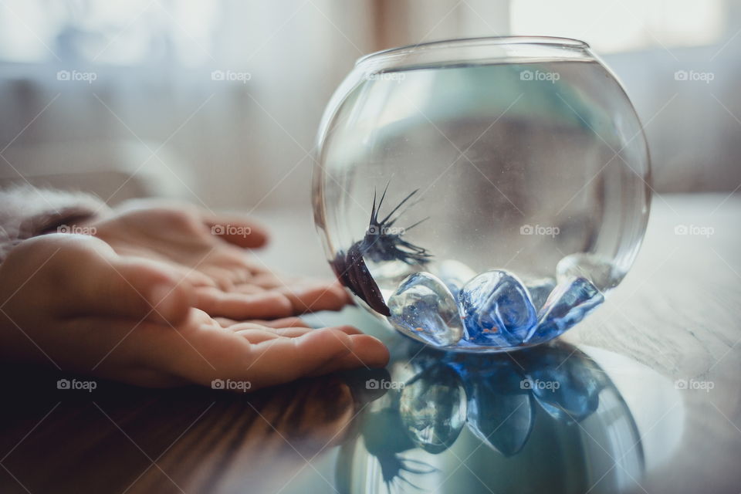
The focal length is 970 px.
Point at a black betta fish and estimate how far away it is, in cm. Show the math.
Pixel: (377, 252)
Opposite edges: (355, 293), (417, 190)
Size in the image = √((417 - 355)² + (293 - 190)²) = 120 px
Actual size ≈ 4.7 cm
Distance = focal length · actual size / size in the image = 970 · 4.7 / 120 = 38.0 cm
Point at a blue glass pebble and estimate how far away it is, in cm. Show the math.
Pixel: (496, 309)
Opposite edges: (473, 279), (521, 343)
Size in the image = √((521 - 473)² + (343 - 279)²) = 80 px
Actual size ≈ 3.0 cm
Distance = focal length · actual size / size in the image = 970 · 3.0 / 80 = 36.4 cm
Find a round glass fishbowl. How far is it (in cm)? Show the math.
Pixel: (482, 187)
Opposite edges: (315, 197), (648, 178)
Size in the image = √((648 - 315)² + (197 - 178)²) = 334 px
Actual size ≈ 12.9 cm
Distance = focal length · actual size / size in the image = 970 · 12.9 / 334 = 37.5 cm
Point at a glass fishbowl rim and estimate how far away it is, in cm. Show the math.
Pixel: (475, 42)
Opposite edges: (357, 59), (584, 42)
Size in the image = √((584 - 357)² + (59 - 42)²) = 228 px
Actual size ≈ 8.8 cm
Distance = focal length · actual size / size in the image = 970 · 8.8 / 228 = 37.4 cm
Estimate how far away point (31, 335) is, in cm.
35.0
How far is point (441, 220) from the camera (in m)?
0.364
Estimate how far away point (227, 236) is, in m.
0.516
